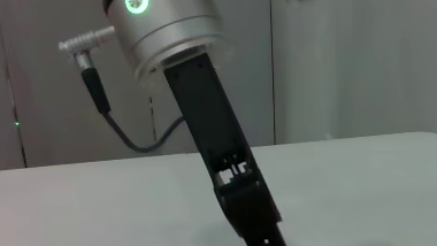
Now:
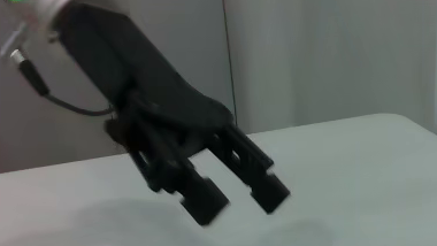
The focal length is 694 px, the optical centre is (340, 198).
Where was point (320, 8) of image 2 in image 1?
[367, 20]
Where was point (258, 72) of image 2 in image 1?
[299, 80]
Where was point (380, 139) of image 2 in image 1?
[416, 159]
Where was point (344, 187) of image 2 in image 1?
[375, 207]
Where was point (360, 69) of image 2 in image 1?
[402, 84]
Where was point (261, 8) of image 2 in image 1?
[308, 16]
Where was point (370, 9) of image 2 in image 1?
[418, 25]
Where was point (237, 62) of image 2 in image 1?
[280, 68]
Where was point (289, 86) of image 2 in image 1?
[329, 96]
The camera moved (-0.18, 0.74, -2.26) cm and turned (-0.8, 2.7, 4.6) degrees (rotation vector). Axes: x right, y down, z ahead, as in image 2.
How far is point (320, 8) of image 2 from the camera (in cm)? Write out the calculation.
Match in image 1: (367, 20)
Lens distortion: small
Without the rotation = (367, 20) rotated by (0.8, -2.7, -4.6) degrees = (320, 9)
Shift in y = 9 − 8 = 1 px, too small to triangulate
Estimated depth ≈ 140.4 cm
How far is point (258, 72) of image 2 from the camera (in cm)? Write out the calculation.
Match in image 1: (299, 80)
Lens distortion: small
Without the rotation = (299, 80) rotated by (0.8, -2.7, -4.6) degrees = (256, 75)
Shift in y = 75 − 72 = 3 px, too small to triangulate
Estimated depth ≈ 185.1 cm
